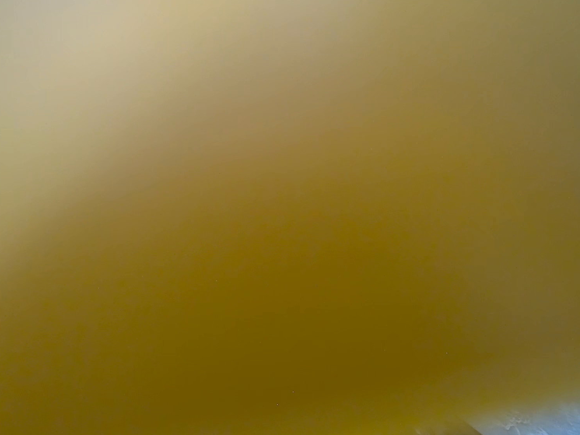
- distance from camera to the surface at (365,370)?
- The surface at (365,370) sits about 5.1 cm away.
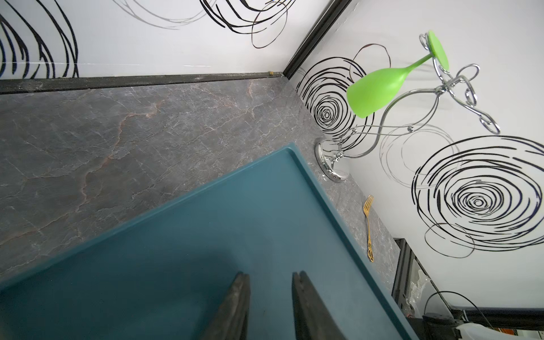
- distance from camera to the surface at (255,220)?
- The surface at (255,220) sits about 11.6 cm away.
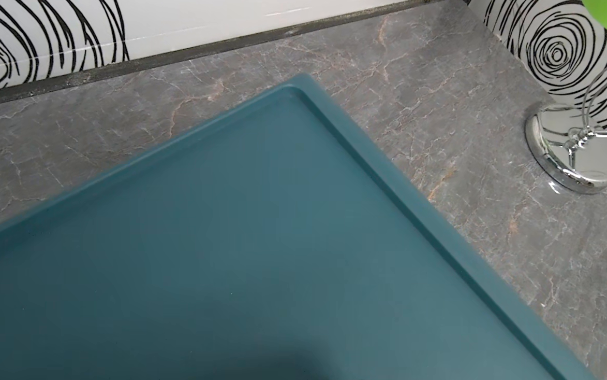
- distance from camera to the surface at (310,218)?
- The surface at (310,218) sits about 12.4 cm away.
